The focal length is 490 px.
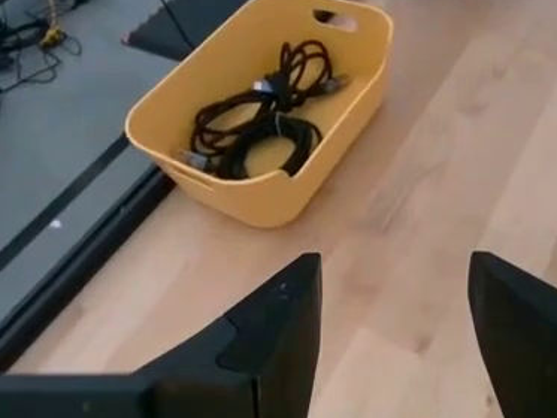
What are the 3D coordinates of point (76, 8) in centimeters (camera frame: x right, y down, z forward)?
(-98.4, -99.6, 252.1)

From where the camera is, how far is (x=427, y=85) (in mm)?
432

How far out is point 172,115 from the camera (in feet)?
1.332

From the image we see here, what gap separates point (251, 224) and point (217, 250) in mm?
35

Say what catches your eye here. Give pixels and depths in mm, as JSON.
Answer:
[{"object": "bin", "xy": [260, 194], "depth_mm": 334}]

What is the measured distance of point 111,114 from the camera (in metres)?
1.976

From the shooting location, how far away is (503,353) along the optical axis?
0.270 feet

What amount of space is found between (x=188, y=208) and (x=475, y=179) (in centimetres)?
23.6

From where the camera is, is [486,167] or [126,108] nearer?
[486,167]

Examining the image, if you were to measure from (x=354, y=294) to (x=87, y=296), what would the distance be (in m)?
0.207

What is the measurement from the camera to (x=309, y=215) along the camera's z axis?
38.4 centimetres

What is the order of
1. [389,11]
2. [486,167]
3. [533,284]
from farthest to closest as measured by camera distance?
[389,11] → [486,167] → [533,284]

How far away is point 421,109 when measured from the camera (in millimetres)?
417

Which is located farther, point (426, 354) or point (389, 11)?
point (389, 11)

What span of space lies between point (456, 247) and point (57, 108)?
2.070m

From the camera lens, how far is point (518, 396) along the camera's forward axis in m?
0.077

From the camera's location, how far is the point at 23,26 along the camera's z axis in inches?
96.62

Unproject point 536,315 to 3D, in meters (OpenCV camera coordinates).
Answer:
(0.040, 0.017, 0.070)
